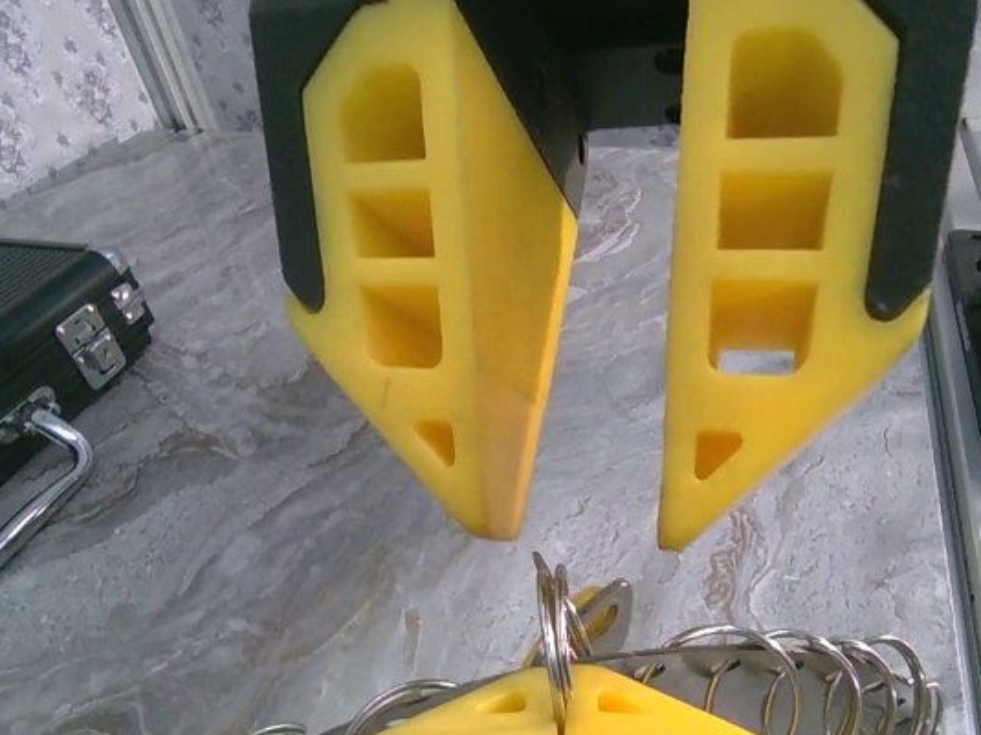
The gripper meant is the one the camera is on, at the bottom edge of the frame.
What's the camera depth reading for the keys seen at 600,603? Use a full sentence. The camera sees the keys seen at 600,603 at a depth of 10.4 in.
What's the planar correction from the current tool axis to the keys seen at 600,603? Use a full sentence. The gripper should go 0.7 in to the right and 3.8 in down.
